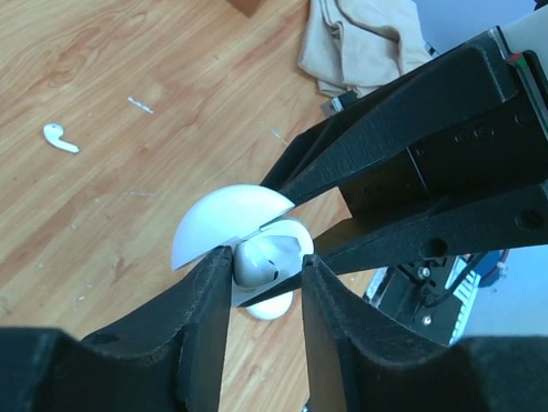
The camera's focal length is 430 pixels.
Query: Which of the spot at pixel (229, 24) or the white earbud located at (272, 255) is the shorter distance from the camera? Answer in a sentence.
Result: The white earbud located at (272, 255) sits closer.
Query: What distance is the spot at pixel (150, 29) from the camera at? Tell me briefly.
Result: Around 44.3 cm.
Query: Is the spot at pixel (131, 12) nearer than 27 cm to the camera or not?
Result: No.
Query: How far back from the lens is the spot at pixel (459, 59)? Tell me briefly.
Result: 13.5 cm.
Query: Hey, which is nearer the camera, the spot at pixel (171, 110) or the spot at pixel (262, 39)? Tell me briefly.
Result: Going with the spot at pixel (171, 110).
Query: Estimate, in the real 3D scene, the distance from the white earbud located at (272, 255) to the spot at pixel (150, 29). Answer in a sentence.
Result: It comes to 37.4 cm.
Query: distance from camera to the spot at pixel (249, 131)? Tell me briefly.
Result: Maybe 45.7 cm.
